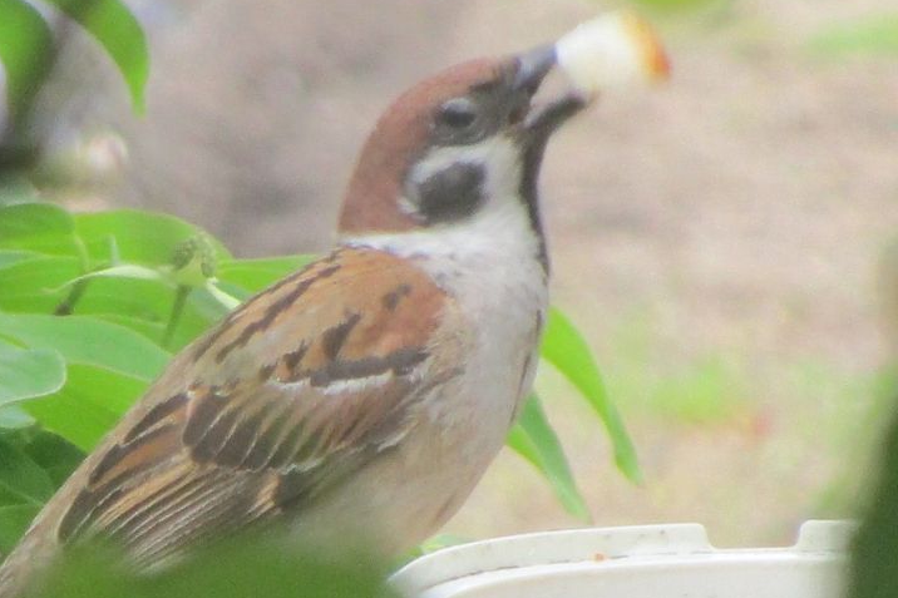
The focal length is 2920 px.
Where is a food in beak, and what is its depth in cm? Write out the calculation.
Location: (611, 53)
Edge pixels: (557, 57), (665, 52)
Size in pixels = √((665 - 557)² + (57 - 52)²) = 108 px
Physical size ≈ 1.4 cm
Depth = focal length · physical size / size in pixels = 2920 · 1.4 / 108 = 37.9 cm
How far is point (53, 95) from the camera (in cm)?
29.2
